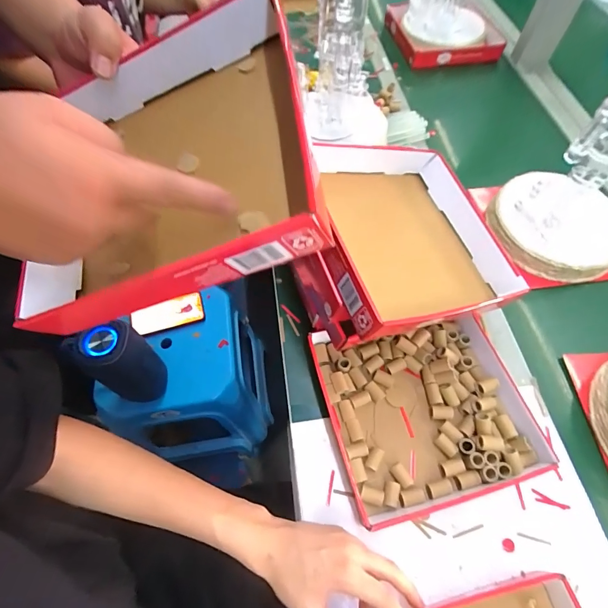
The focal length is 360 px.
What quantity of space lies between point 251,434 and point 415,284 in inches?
26.75

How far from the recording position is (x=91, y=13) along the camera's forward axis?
31.4 centimetres

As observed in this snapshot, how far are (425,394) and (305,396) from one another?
0.161 meters

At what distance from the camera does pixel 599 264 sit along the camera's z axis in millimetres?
582

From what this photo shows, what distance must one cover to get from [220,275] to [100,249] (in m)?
0.079

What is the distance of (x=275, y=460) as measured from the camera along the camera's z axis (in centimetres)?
112.9

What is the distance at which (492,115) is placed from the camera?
44.14 inches

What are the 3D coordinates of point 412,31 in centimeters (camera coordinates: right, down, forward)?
(29.3, -73.4, 97.2)

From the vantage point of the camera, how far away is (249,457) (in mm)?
1132

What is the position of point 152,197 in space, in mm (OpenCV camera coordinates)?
(-95, -67, 226)

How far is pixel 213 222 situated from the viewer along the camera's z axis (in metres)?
0.255

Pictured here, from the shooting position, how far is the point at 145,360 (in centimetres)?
64.0

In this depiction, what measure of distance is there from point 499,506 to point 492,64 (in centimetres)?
98.0

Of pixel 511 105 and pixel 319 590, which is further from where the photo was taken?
pixel 511 105

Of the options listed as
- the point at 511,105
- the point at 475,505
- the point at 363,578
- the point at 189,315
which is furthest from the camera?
the point at 511,105

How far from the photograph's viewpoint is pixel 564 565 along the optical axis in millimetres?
398

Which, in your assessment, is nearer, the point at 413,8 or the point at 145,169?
the point at 145,169

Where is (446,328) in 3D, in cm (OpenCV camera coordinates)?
(20.3, 3.5, 51.1)

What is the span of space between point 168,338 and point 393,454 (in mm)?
556

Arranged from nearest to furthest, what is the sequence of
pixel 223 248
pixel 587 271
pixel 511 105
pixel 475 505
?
1. pixel 223 248
2. pixel 475 505
3. pixel 587 271
4. pixel 511 105

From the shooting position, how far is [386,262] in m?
0.572

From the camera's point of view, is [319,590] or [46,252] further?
[319,590]

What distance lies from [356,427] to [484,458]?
0.151m
